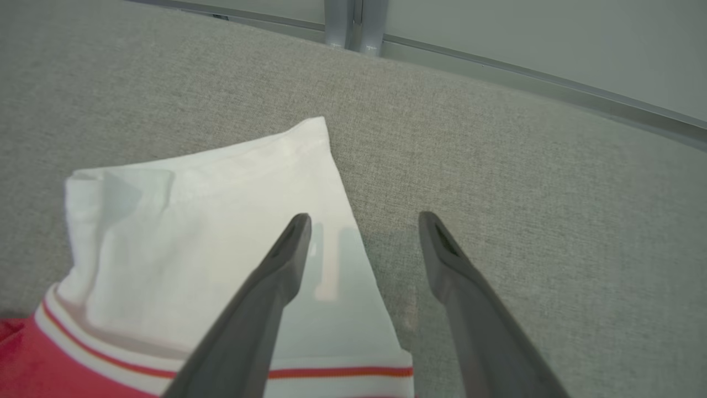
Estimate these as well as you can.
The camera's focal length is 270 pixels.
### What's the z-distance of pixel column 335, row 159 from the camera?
139mm.

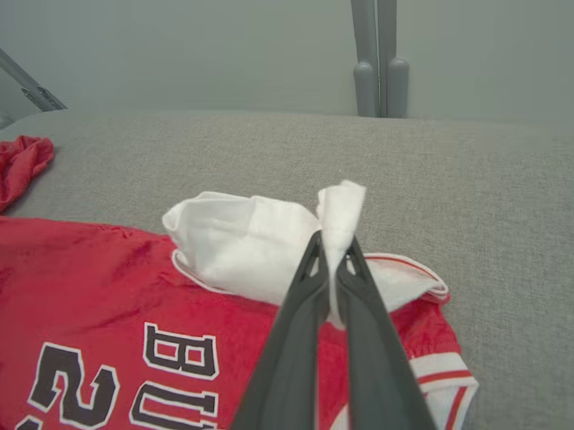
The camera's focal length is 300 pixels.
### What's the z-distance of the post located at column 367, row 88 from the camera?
540mm.

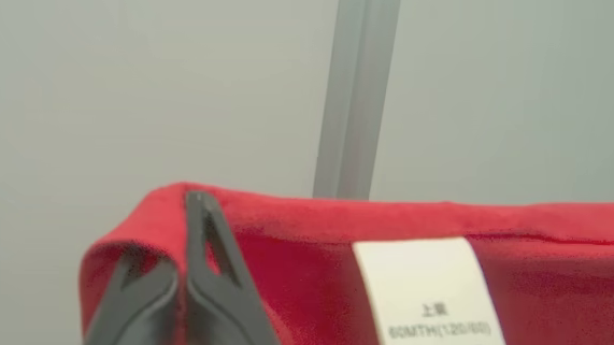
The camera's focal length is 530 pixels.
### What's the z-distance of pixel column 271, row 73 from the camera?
404mm.

